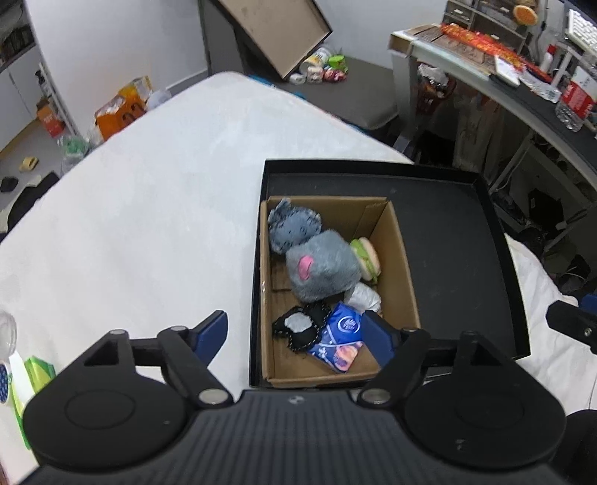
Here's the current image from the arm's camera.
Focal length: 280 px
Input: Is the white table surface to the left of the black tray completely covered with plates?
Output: No, there are no plates covering the white table surface.
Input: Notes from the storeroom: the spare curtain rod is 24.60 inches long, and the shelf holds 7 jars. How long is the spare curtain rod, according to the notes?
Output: The spare curtain rod is 24.60 inches long.
Input: Of the toy burger seen at (368, 259) and the brown cardboard box seen at (404, 269), which sits deeper in the scene?
Output: The toy burger, I'd say.
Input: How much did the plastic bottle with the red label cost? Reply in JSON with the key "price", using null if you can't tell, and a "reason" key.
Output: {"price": null, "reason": "The photo doesn't show what the bottle cost."}
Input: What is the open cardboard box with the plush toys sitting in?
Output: The black tray.
